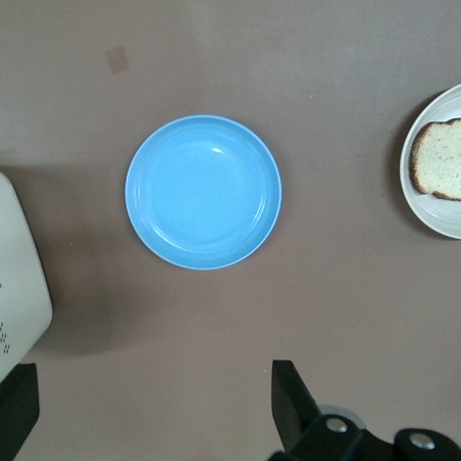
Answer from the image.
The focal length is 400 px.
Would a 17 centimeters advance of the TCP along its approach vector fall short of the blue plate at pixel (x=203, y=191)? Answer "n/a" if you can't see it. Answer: Yep
